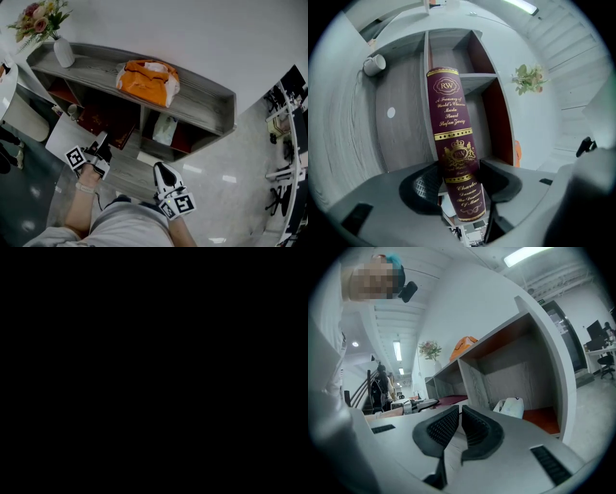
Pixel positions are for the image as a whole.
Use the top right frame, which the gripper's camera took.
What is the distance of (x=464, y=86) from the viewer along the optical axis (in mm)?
233

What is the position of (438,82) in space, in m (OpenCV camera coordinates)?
(-0.028, -0.050, 0.078)

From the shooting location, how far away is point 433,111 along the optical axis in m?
0.078

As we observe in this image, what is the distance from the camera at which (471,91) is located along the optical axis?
283 millimetres

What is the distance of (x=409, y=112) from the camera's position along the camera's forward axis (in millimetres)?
266

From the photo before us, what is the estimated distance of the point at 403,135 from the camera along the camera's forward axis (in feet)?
0.843

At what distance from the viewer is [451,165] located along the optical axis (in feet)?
0.239

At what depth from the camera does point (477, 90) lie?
27.7cm

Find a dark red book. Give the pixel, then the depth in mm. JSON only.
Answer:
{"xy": [452, 140], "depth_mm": 75}

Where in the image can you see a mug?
(375, 63)

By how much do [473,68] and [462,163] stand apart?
0.419 m

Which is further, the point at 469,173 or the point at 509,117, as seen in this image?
the point at 509,117

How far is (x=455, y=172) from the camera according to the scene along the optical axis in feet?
0.238

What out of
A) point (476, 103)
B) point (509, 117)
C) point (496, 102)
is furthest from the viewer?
point (476, 103)

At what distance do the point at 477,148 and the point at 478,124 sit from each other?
0.105 metres

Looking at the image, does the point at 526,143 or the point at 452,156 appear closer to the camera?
the point at 452,156

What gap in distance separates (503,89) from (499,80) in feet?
0.103

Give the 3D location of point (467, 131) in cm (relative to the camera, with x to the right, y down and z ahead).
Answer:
(0.6, 0.9, 8.2)

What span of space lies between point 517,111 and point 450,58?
19.47 inches
